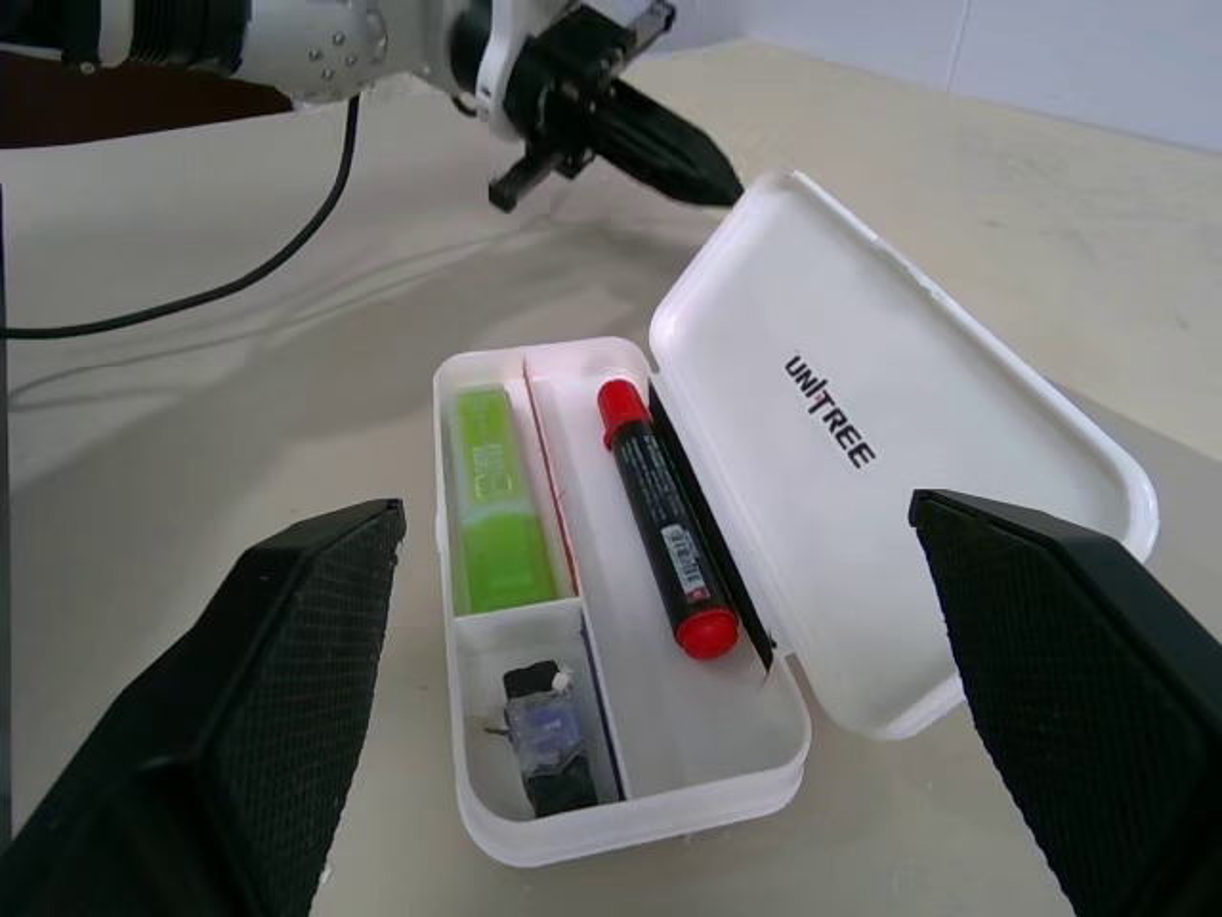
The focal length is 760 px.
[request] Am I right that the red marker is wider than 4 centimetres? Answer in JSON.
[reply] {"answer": false}
